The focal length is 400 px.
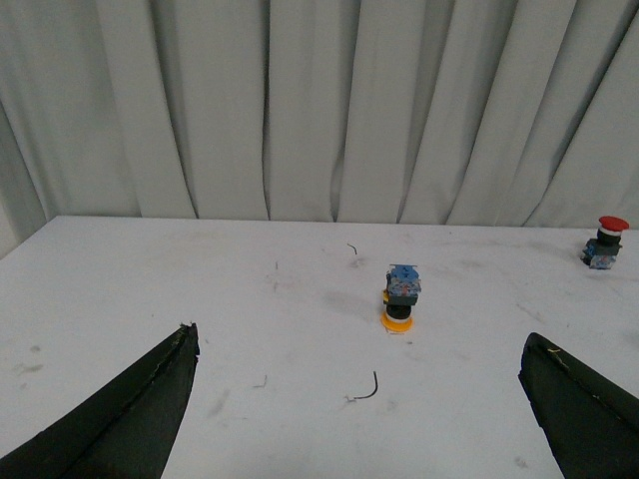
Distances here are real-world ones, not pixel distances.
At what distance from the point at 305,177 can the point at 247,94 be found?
15.2 cm

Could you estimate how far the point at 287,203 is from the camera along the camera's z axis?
672 millimetres

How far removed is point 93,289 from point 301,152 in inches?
13.74

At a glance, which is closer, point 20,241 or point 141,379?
point 141,379

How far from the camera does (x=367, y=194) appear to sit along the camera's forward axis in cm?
66.0

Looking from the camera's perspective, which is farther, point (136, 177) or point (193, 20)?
point (136, 177)

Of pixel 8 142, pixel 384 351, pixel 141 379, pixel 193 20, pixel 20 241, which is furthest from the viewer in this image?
pixel 20 241

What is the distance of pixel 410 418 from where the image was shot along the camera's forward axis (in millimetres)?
372

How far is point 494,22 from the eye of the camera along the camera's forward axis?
0.523 m

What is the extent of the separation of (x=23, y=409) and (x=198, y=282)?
0.758ft

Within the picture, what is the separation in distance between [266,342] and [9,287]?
0.355 meters

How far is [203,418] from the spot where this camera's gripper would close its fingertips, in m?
0.318

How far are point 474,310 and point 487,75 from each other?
33.2 cm

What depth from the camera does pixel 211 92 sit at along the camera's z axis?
1.832 feet

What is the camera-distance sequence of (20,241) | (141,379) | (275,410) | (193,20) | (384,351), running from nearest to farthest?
(141,379), (275,410), (384,351), (193,20), (20,241)

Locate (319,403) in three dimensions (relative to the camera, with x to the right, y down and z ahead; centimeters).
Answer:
(-0.1, 15.3, 38.3)

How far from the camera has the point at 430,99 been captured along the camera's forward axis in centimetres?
57.1

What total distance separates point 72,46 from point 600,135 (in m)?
0.763

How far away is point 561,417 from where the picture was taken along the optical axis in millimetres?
85

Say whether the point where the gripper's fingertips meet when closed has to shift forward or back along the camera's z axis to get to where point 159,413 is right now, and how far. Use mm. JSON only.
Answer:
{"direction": "back", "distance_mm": 21}

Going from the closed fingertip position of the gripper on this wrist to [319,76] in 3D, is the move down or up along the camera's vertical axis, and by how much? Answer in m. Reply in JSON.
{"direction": "up", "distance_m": 0.256}

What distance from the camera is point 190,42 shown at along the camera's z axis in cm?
52.2

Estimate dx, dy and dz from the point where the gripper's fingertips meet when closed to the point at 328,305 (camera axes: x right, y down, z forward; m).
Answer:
(0.003, 0.056, 0.408)

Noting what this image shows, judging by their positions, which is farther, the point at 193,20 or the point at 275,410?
the point at 193,20

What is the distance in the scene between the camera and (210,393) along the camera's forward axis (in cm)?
38.8

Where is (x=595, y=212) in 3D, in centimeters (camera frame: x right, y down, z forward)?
(48.2, -5.8, 69.0)

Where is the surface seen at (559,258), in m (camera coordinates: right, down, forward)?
(0.381, 0.022, 0.628)
